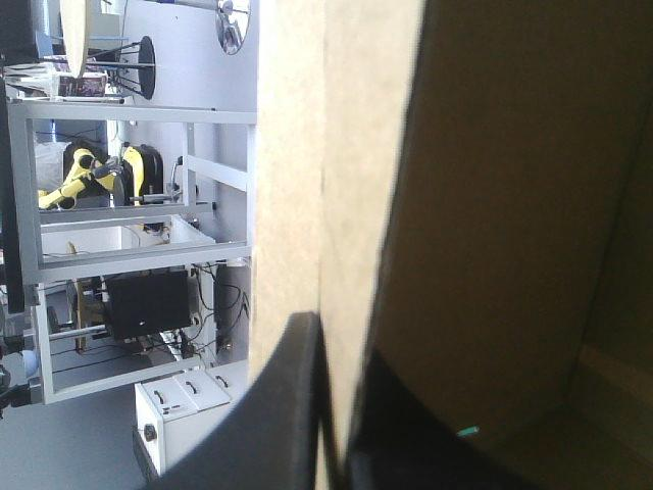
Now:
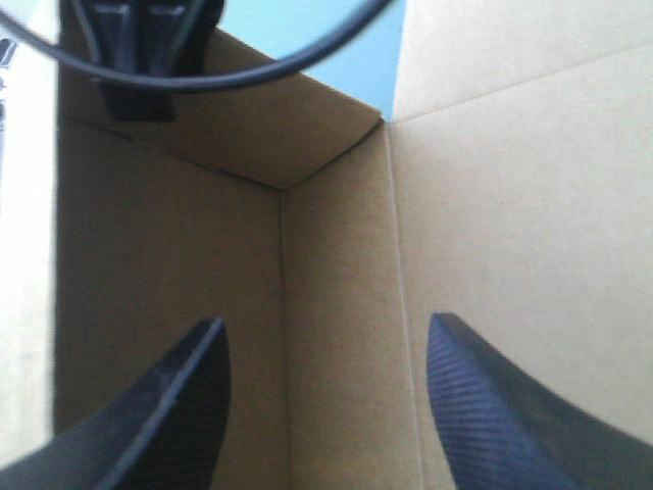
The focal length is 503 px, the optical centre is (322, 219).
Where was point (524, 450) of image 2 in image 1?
on the gripper
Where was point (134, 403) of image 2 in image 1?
on the gripper
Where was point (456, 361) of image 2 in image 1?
on the gripper
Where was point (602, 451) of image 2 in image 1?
on the gripper
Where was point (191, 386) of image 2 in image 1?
on the gripper
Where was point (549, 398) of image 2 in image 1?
on the gripper
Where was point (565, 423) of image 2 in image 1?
on the gripper
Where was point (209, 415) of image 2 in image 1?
on the gripper
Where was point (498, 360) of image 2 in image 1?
on the gripper
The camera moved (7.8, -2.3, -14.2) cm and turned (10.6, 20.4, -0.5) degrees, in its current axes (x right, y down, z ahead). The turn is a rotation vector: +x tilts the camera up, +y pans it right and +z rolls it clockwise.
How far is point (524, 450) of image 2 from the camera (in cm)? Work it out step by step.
Same point in image 1: it moves with the camera, so can't triangulate
Depth ≈ 6.7 cm
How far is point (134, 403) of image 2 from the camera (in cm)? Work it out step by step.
Same point in image 1: it moves with the camera, so can't triangulate
Depth ≈ 8.2 cm
